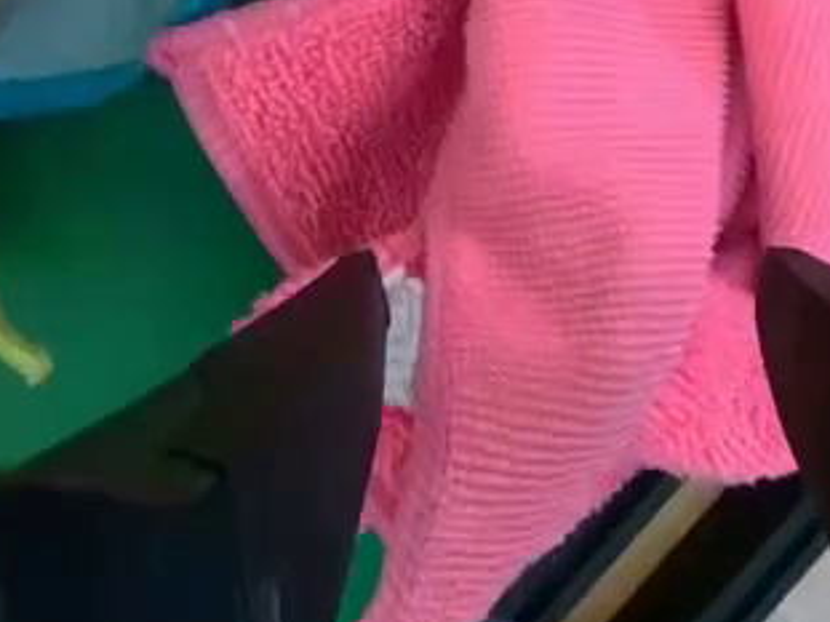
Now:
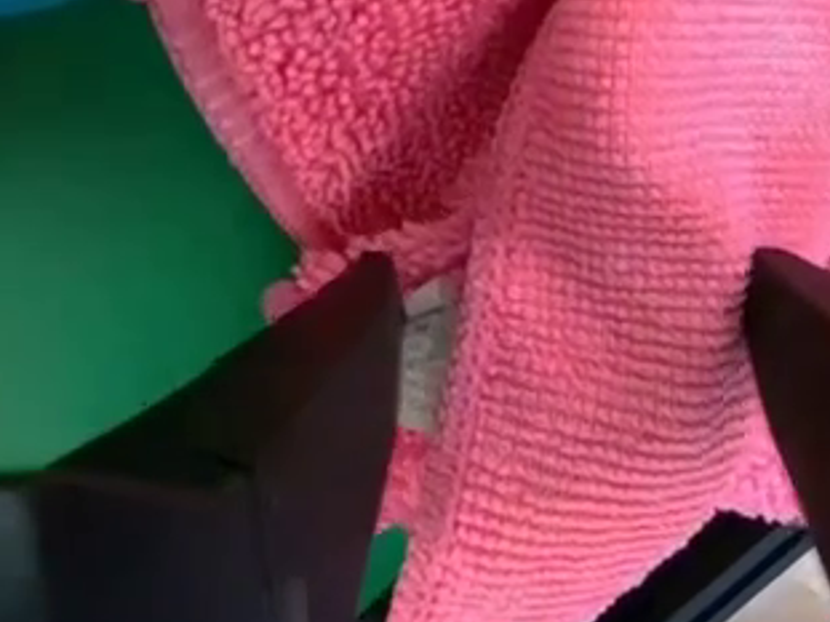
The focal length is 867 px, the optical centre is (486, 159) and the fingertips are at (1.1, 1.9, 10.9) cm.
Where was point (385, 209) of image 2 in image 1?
[348, 240]
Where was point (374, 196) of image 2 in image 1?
[339, 229]
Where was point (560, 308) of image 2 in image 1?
[501, 286]
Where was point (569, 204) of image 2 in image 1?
[499, 203]
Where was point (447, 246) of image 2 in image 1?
[406, 249]
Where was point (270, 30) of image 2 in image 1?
[251, 91]
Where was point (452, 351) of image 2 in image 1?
[422, 330]
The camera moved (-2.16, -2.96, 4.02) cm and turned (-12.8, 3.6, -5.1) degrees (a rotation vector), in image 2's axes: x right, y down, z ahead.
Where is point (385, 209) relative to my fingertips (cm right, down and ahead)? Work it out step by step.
Same point in image 1: (348, 240)
Lens distortion: small
With the camera's turn undone = (348, 240) rotated by (12.8, -3.6, 5.1) degrees = (292, 30)
Disparity in y = 30 - 209 = -179 px
Pixels from centre = 30 - 159 = -129 px
Depth = (focal length * move down - pixels from centre * move ahead) / disparity = (867 * (-2.96) - (-129) * 4.02) / (-179) = (-2566.32 - (-518.58)) / (-179) = -2047.74 / (-179) = 11.4 cm
Right of the camera = (x - centre x) * depth / focal length = (385 - 486) * 11.4 / 867 = -1.3 cm
Down from the camera = (y - centre y) * depth / focal length = (209 - 159) * 11.4 / 867 = 0.7 cm
From the fingertips = (right, down, depth) - fingertips = (-1.3, 0.7, 11.4) - (1.1, 1.9, 10.9) = (-2.4, -1.2, 0.5) cm
Would closing now pinch that exact spot? maybe
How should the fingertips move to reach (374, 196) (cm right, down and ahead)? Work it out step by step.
Same point in image 1: (339, 229)
Lens distortion: small
With the camera's turn undone = (339, 229) rotated by (12.8, -3.6, 5.1) degrees = (284, 18)
Disparity in y = 18 - 196 = -178 px
Pixels from centre = 18 - 159 = -141 px
Depth = (focal length * move down - pixels from centre * move ahead) / disparity = (867 * (-2.96) - (-141) * 4.02) / (-178) = (-2566.32 - (-566.82)) / (-178) = -1999.5 / (-178) = 11.2 cm
Right of the camera = (x - centre x) * depth / focal length = (374 - 486) * 11.2 / 867 = -1.4 cm
Down from the camera = (y - centre y) * depth / focal length = (196 - 159) * 11.2 / 867 = 0.5 cm
From the fingertips = (right, down, depth) - fingertips = (-1.4, 0.5, 11.2) - (1.1, 1.9, 10.9) = (-2.5, -1.4, 0.3) cm
Would closing now pinch that exact spot? maybe
